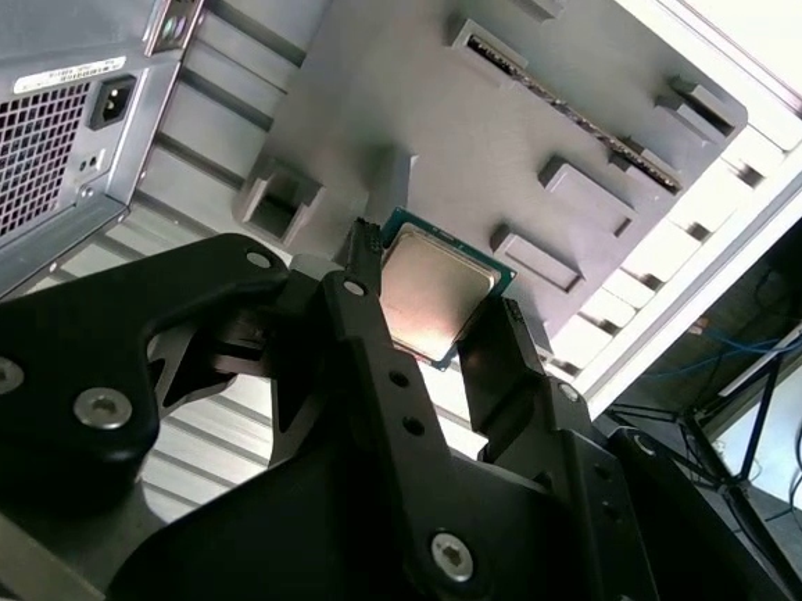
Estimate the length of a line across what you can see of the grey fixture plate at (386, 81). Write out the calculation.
True size ≈ 20.7 cm
Opposite edges: (298, 76), (671, 194)
Apparent size = √((671 - 298)² + (194 - 76)²) = 391 px
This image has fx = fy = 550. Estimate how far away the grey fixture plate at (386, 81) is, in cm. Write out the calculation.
Distance = focal length × true size / apparent size = 550 × 20.7 / 391 = 29.1 cm
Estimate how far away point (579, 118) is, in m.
0.282
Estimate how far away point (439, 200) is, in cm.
31.9
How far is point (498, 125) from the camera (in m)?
0.297
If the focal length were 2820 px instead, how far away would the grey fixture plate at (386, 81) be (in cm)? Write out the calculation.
Distance = focal length × true size / apparent size = 2820 × 20.7 / 391 = 149.3 cm
